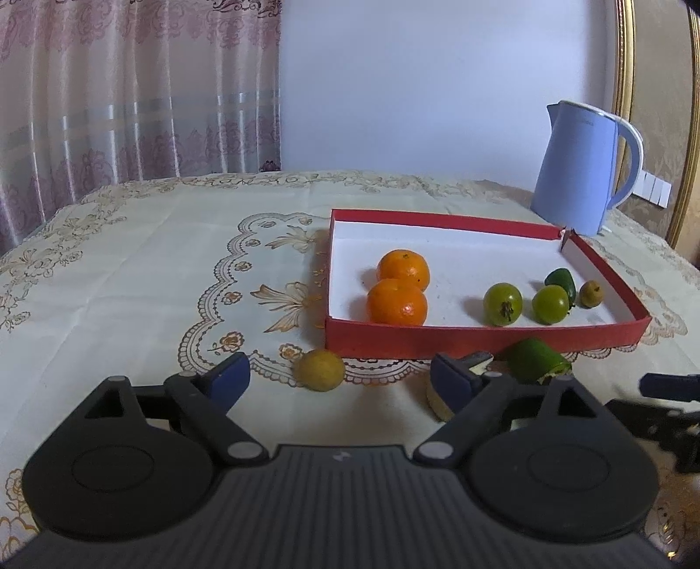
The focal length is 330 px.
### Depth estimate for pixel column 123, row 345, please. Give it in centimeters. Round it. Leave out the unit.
20

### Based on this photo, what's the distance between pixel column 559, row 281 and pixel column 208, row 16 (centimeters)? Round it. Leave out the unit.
111

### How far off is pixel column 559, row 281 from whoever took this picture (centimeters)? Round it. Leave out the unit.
27

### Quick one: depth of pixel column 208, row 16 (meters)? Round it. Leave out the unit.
0.70

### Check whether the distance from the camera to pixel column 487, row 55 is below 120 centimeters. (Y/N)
Y.

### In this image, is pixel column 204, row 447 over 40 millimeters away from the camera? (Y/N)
Y.

